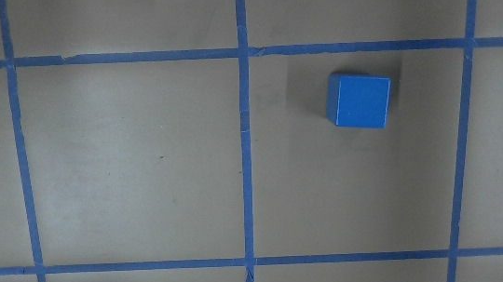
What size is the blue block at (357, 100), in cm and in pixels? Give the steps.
Physical size ≈ 5.9 cm
Edges: (328, 98), (387, 104)
Apparent size = √((387 − 328)² + (104 − 98)²) = 59 px
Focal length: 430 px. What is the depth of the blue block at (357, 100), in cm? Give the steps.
Depth = focal length × physical size / apparent size = 430 × 5.9 / 59 = 43.0 cm
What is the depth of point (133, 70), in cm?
45.6
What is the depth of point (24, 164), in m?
0.476
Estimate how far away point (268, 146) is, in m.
0.475
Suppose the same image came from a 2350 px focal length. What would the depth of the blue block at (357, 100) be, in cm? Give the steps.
Depth = focal length × physical size / apparent size = 2350 × 5.9 / 59 = 235.0 cm
